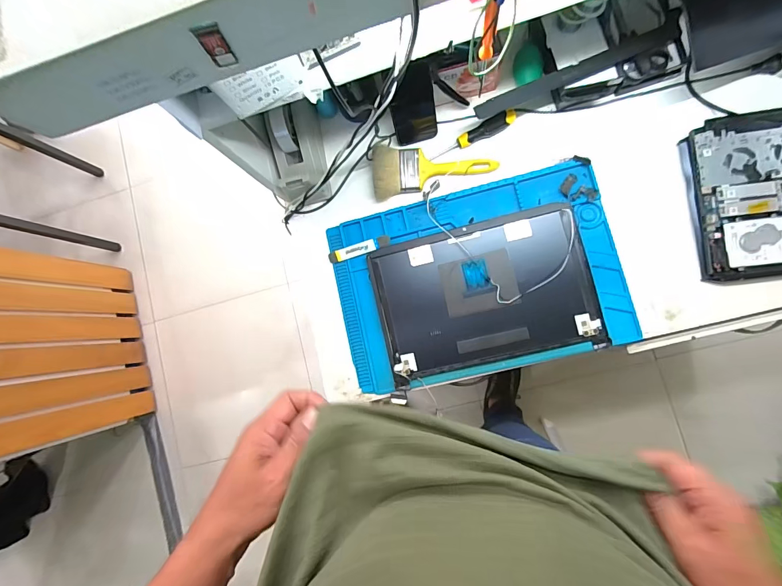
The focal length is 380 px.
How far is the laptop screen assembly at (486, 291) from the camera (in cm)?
64.8
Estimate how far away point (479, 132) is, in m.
0.647
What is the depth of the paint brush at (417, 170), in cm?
66.6
